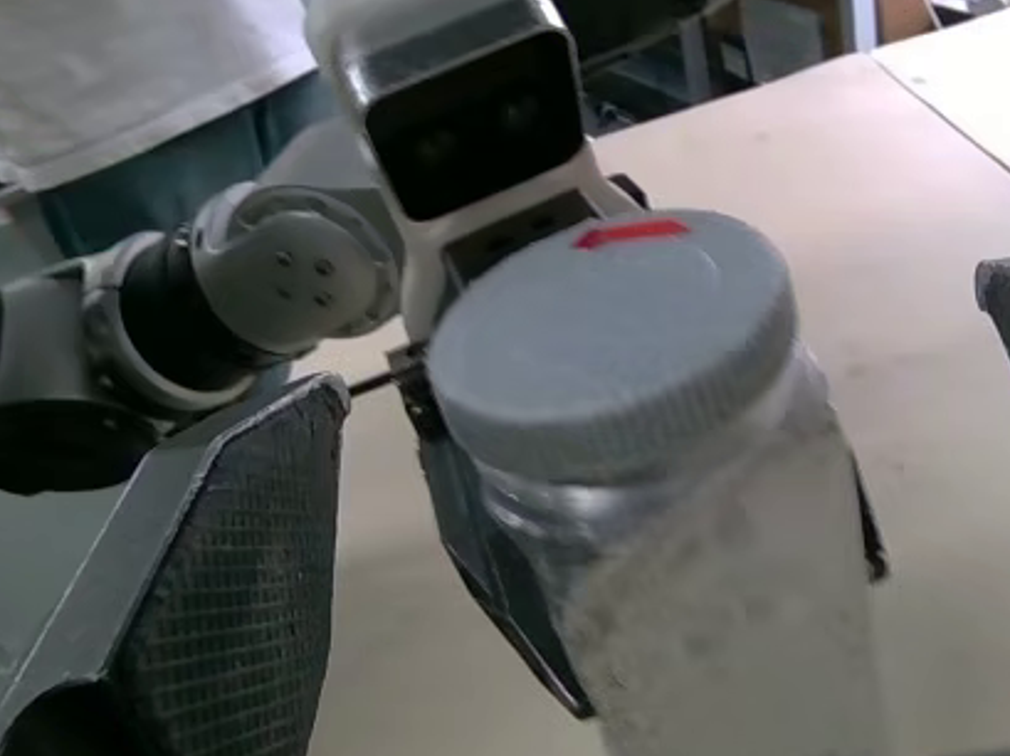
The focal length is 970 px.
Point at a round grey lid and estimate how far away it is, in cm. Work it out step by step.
Location: (569, 349)
Endpoints: (445, 417), (787, 274)
Span in pixels = √((787 - 445)² + (417 - 274)²) = 371 px
Real span ≈ 4.2 cm
Distance from the camera = focal length · real span / span in pixels = 970 · 4.2 / 371 = 11.0 cm
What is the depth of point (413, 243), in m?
0.198
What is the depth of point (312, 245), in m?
0.281
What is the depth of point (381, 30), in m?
0.178
